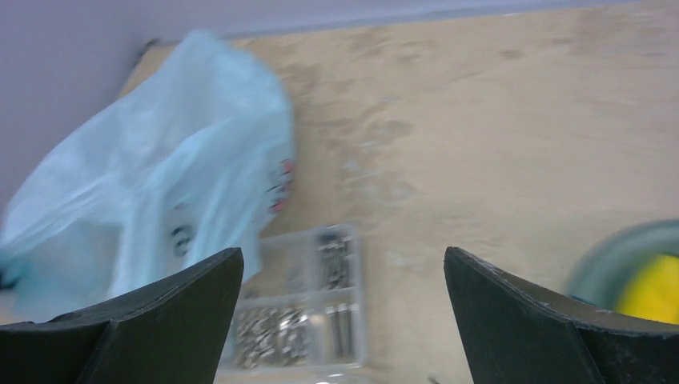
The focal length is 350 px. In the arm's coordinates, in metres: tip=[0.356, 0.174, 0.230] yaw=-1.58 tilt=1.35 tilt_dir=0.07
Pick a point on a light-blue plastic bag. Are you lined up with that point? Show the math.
Light-blue plastic bag: at (158, 187)
Spot straight below the gripper: (422, 331)
Offset right in the picture ≈ -0.141 m
Offset up in the picture ≈ 0.074 m
Picture right, in the arm's axes = (cos(yaw), sin(yaw)) = (cos(-1.58), sin(-1.58)) = (-0.009, -1.000)
Picture up, in the arm's axes = (-sin(yaw), cos(yaw)) = (1.000, -0.009)
Move = offset right × picture right + offset up × picture up = -0.141 × (-0.009, -1.000) + 0.074 × (1.000, -0.009) = (0.075, 0.140) m
Goal = tip + move = (0.356, 0.174) + (0.075, 0.140) = (0.431, 0.314) m
Length of the move = √(0.075² + 0.140²) = 0.159 m
Lined up (within 0.02 m)? 0.159 ≥ 0.02, so no
